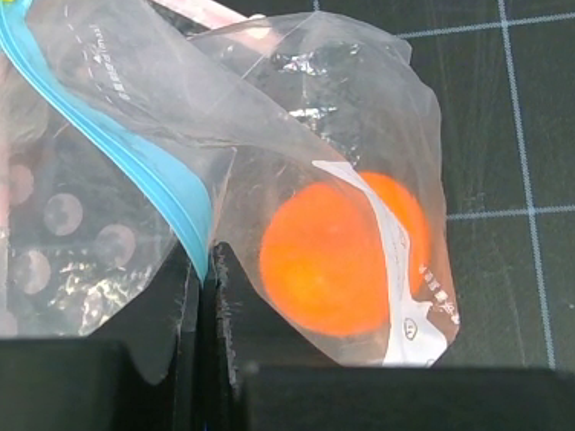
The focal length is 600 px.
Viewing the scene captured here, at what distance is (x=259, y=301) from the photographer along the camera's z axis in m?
0.104

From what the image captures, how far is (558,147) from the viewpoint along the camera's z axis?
1.119 ft

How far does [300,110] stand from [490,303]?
0.145 m

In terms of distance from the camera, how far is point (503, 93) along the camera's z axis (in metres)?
0.346

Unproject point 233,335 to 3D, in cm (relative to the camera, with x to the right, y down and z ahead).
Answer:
(-0.8, 1.7, 8.7)

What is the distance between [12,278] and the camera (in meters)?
0.348

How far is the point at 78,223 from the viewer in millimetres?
353

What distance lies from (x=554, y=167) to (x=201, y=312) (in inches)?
11.40

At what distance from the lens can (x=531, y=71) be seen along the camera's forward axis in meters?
0.347

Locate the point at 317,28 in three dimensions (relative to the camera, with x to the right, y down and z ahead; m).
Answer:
(0.017, -0.110, 0.351)

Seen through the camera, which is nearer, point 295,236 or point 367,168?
point 295,236

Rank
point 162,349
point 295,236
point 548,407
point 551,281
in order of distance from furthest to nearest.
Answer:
point 551,281 > point 295,236 > point 162,349 > point 548,407

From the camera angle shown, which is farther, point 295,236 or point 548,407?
point 295,236

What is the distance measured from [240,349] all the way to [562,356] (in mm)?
292

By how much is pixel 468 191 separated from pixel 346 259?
9.7 centimetres

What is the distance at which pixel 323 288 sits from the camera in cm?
28.7

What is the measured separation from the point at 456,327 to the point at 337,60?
161 millimetres

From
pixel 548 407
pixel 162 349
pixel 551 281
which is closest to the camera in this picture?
pixel 548 407

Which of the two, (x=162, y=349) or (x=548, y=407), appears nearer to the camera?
(x=548, y=407)

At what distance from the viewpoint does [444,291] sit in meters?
0.330

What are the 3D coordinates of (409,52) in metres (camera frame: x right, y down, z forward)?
(0.070, -0.094, 0.352)

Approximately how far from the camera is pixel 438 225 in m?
0.338

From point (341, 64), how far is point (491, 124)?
8.9 centimetres
